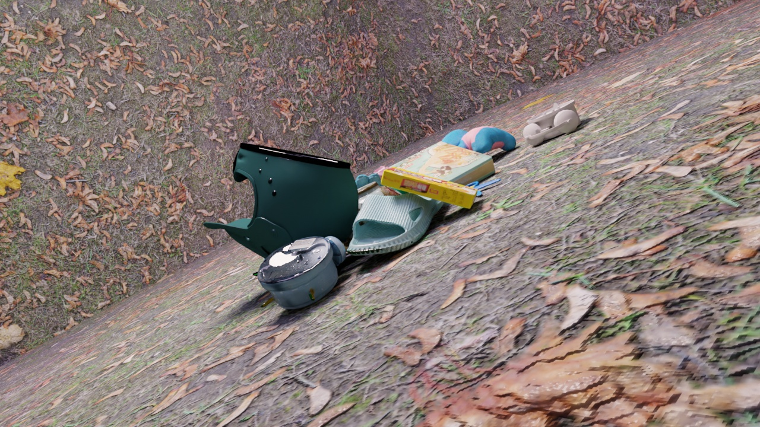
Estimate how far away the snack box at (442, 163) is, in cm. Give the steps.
Endpoints: (391, 166), (494, 172)
Actual size ~ 21.9 cm
Size in the image = sqrt((494 - 391)**2 + (172 - 166)**2) = 103 px
Focal length ~ 540 px
Distance from the camera = focal length * actual size / size in the image = 540 * 21.9 / 103 = 114.8 cm
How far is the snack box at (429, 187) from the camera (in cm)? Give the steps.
Endpoints: (382, 174), (474, 199)
Actual size ~ 15.8 cm
Size in the image = sqrt((474 - 382)**2 + (199 - 174)**2) = 95 px
Distance from the camera = focal length * actual size / size in the image = 540 * 15.8 / 95 = 89.8 cm
